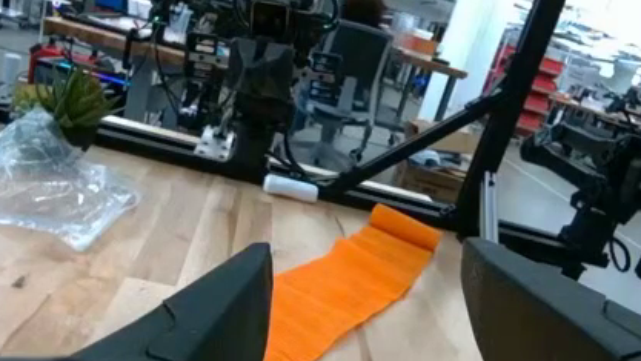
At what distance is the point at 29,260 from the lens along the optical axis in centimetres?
42.6

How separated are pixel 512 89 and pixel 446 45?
13.472 feet

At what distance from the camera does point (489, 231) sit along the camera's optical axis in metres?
0.743

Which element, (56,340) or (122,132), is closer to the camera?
(56,340)

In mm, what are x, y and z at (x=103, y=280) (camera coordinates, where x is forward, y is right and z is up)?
(430, -187, -86)

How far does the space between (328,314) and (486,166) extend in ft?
1.472

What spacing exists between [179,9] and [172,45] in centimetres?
40.8

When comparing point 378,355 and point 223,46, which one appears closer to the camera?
point 378,355

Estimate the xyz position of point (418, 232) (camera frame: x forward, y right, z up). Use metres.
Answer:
(0.709, 0.140, -0.074)

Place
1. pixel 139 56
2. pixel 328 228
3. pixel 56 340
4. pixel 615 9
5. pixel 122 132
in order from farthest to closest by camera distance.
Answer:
1. pixel 615 9
2. pixel 139 56
3. pixel 122 132
4. pixel 328 228
5. pixel 56 340

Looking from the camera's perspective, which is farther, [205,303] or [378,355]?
[378,355]

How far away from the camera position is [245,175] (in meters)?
0.767

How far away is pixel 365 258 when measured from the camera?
0.615 metres

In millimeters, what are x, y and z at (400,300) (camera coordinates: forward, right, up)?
(546, 88, -131)

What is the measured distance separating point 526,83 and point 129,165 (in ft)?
1.968

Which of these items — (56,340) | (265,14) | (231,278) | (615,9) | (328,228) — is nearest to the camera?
(231,278)

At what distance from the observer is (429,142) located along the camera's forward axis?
787 millimetres

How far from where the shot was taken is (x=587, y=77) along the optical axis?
15.008 ft

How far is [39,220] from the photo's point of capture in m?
0.490

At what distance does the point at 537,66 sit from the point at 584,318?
0.766 metres

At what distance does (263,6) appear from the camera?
1.900ft

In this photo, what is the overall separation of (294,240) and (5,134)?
34.5 centimetres

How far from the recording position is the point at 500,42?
173.75 inches
